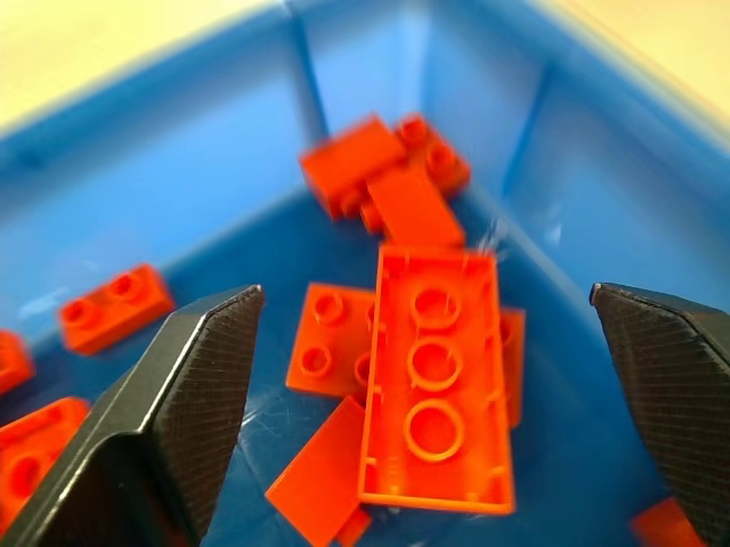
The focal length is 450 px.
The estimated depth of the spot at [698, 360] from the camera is 6.8 centimetres.
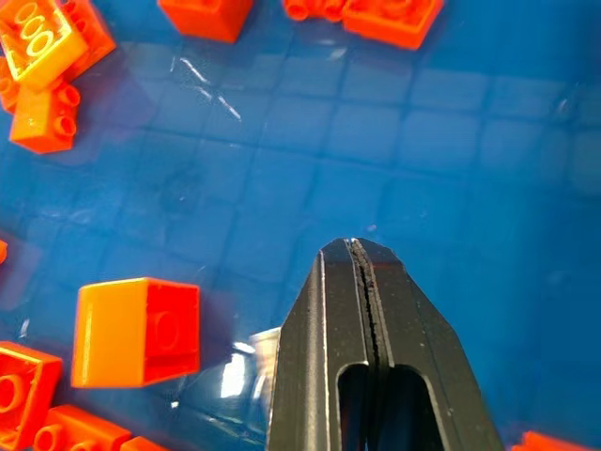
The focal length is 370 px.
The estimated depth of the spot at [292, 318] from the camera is 7.2 centimetres.
